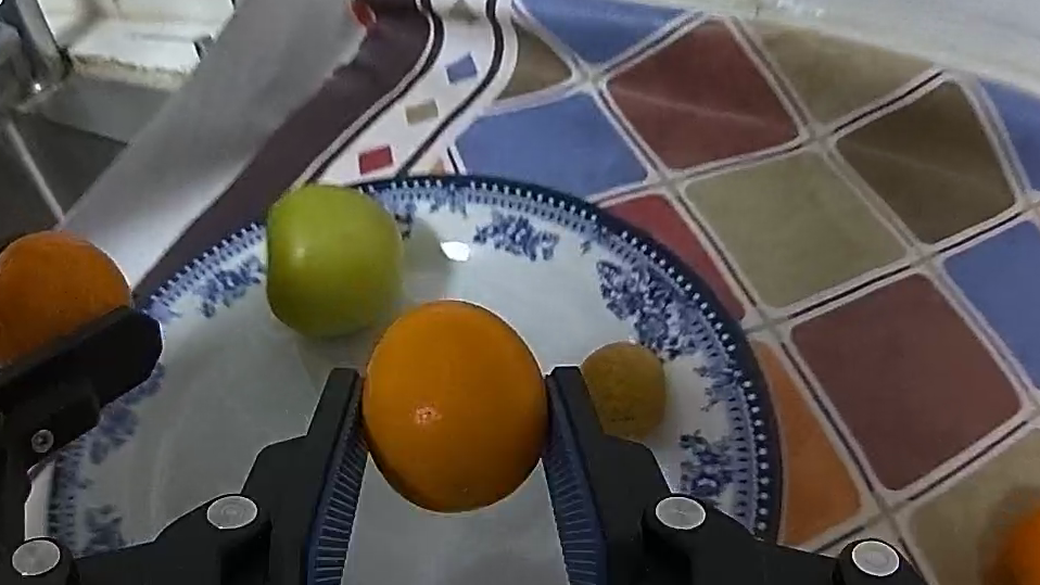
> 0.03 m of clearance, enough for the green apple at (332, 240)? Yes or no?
No.
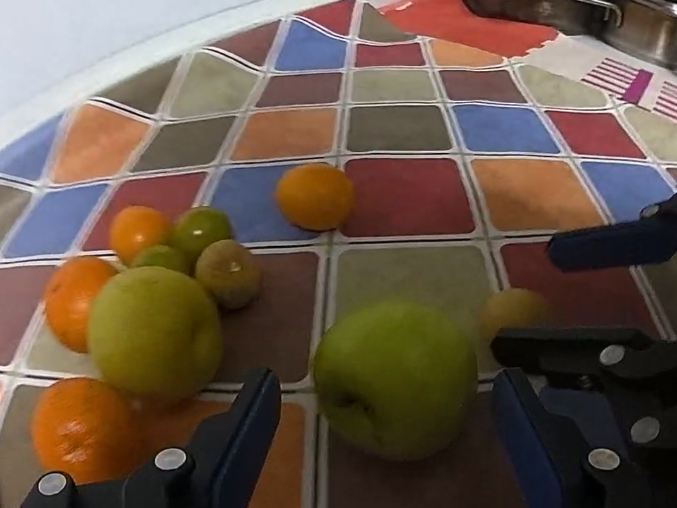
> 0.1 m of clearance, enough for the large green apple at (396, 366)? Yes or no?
Yes.
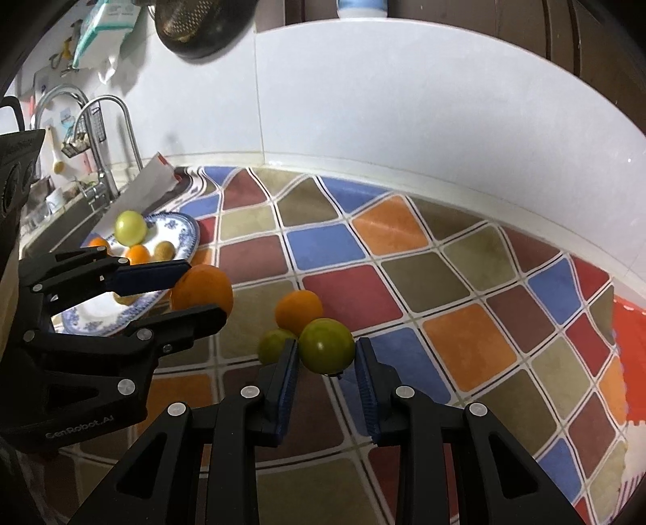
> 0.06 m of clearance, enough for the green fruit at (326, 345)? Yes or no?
Yes.
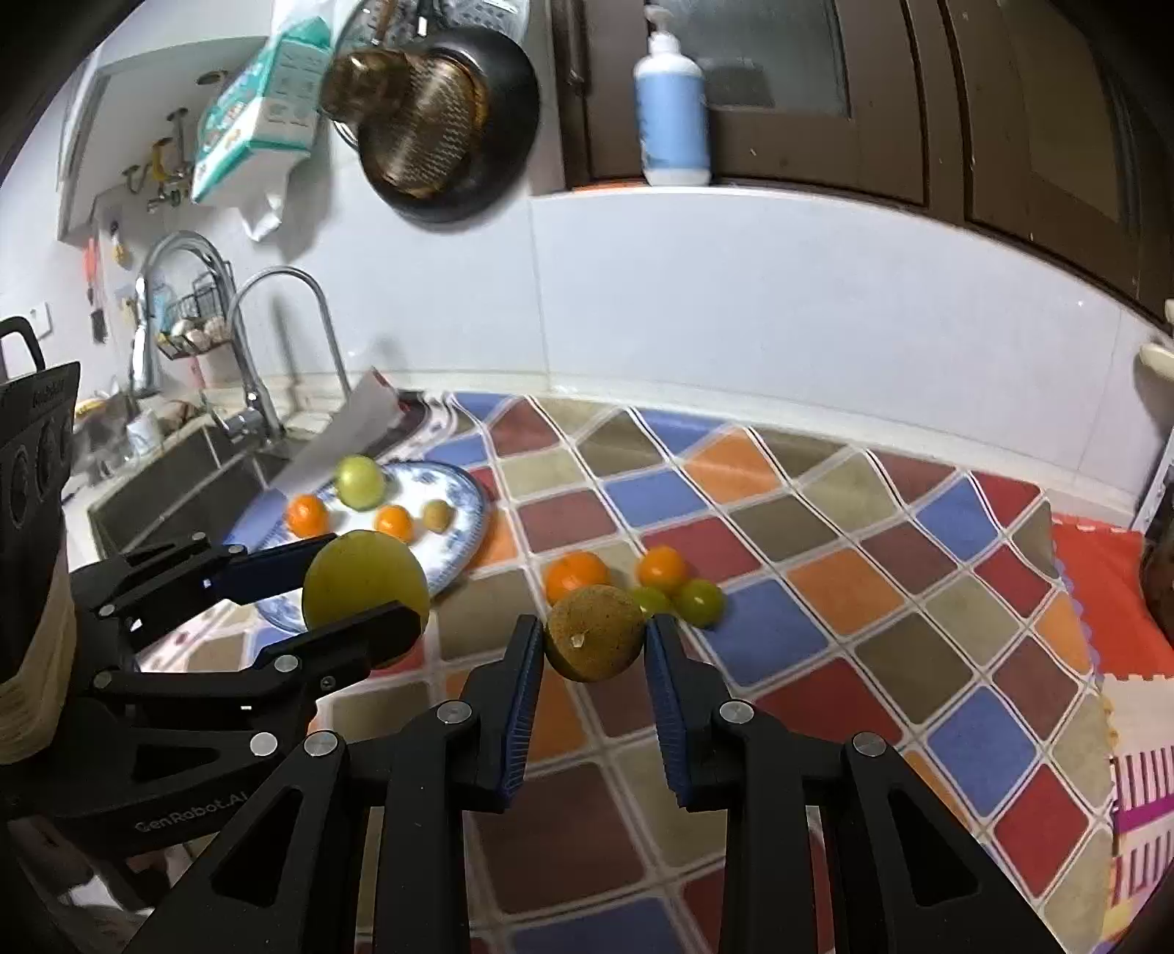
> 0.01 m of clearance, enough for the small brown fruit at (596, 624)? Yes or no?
No.
